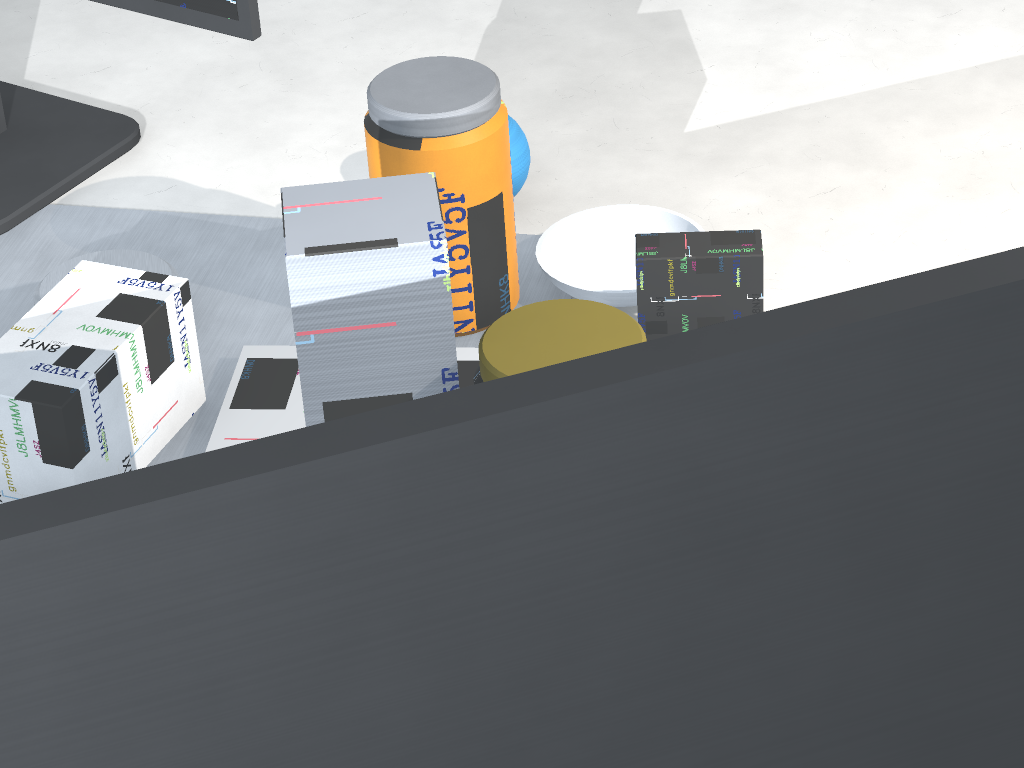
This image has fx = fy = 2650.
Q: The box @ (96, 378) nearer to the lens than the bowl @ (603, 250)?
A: Yes.
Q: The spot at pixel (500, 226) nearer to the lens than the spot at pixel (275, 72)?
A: Yes.
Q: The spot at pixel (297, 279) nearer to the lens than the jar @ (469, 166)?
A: Yes.
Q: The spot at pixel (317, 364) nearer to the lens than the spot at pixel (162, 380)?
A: Yes.
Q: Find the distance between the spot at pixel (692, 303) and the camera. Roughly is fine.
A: It's about 5 feet away.
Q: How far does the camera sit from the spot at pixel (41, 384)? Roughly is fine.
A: It's about 4 feet away.
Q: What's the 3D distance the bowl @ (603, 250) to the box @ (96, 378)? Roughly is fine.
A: roughly 1 foot
